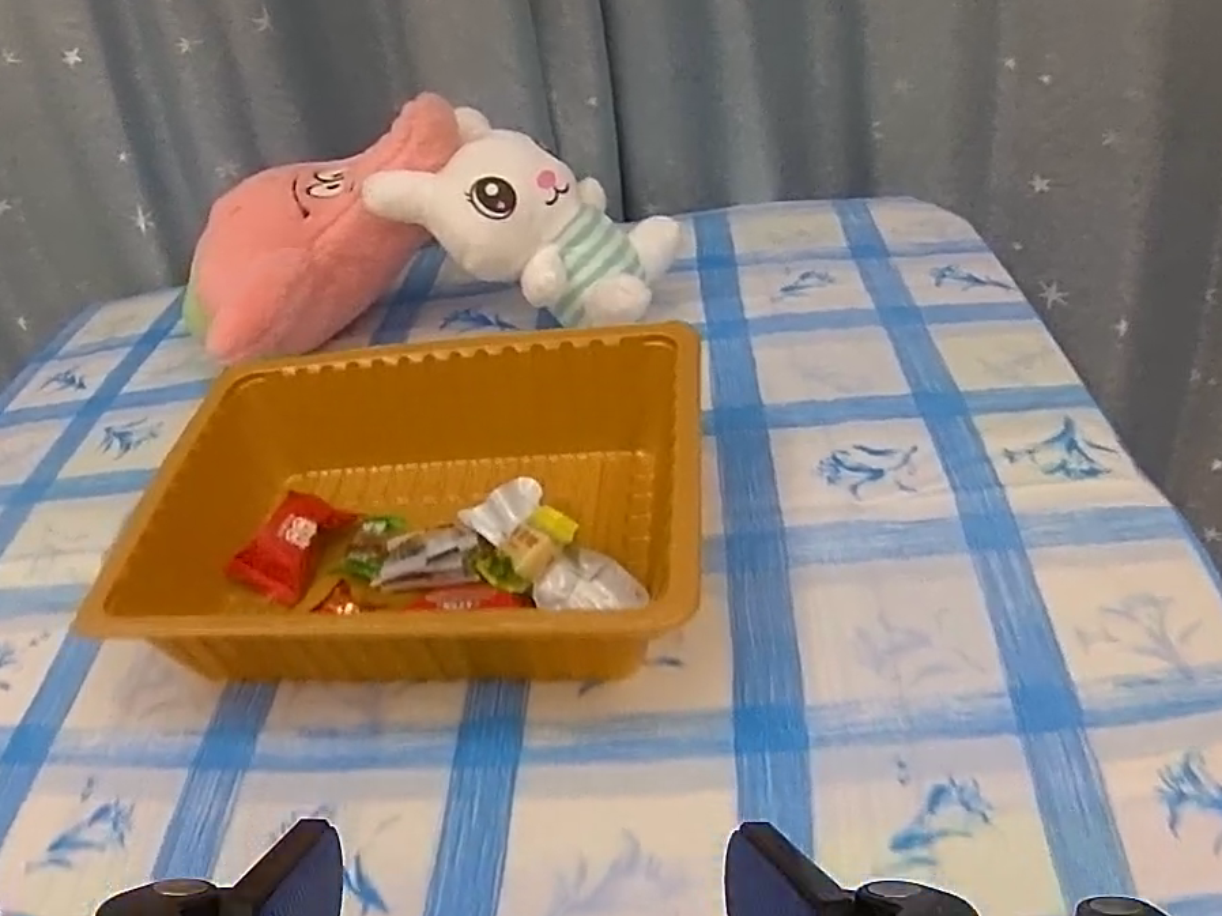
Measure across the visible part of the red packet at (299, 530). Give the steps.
Physical span ~ 5.7 cm
Edge pixels: (257, 590), (322, 499)
Apparent span = sqrt((322 - 257)**2 + (590 - 499)**2) = 112 px
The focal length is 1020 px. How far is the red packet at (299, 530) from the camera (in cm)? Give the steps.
Depth = focal length * physical span / apparent span = 1020 * 5.7 / 112 = 51.9 cm
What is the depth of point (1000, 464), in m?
0.484
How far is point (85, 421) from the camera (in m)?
0.700
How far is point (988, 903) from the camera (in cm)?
31.8
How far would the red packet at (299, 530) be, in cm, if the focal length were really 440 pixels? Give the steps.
Depth = focal length * physical span / apparent span = 440 * 5.7 / 112 = 22.4 cm
